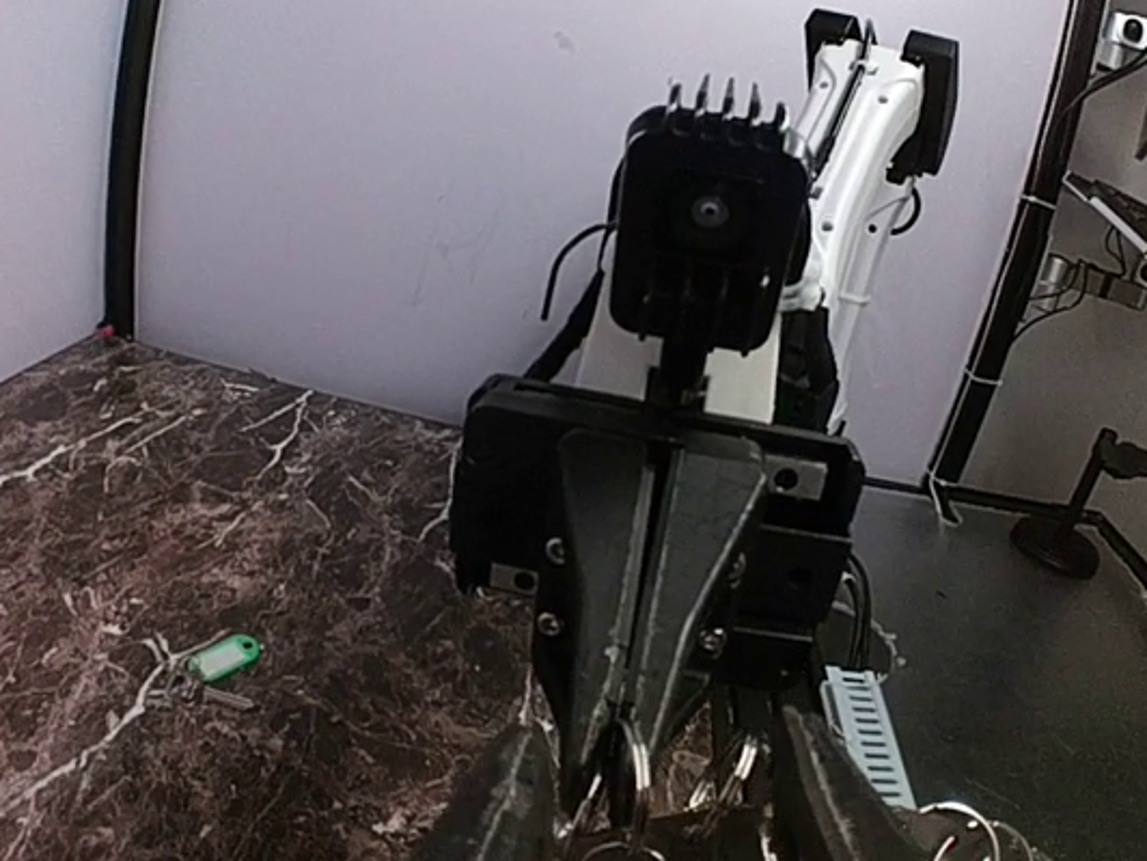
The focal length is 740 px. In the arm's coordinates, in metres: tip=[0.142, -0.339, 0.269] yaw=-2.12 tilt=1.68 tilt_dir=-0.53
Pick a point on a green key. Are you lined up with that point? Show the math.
Green key: pixel (218, 654)
Going straight down, the gripper lands at: (639, 820)
Offset right in the image: about -0.211 m
Offset up in the image: about 0.222 m
Image right, in the arm's axes = (cos(yaw), sin(yaw)) = (cos(-2.12), sin(-2.12)) = (-0.522, -0.853)
Image up, in the arm's axes = (-sin(yaw), cos(yaw)) = (0.853, -0.522)
Move = offset right * image right + offset up * image up = -0.211 * (-0.522, -0.853) + 0.222 * (0.853, -0.522) = (0.300, 0.064) m
Target = tip + move = (0.142, -0.339) + (0.300, 0.064) = (0.442, -0.275) m
Distance to move = sqrt(0.300^2 + 0.064^2) = 0.307 m
Lined up (within 0.02 m)? 0.307 >= 0.02, so no
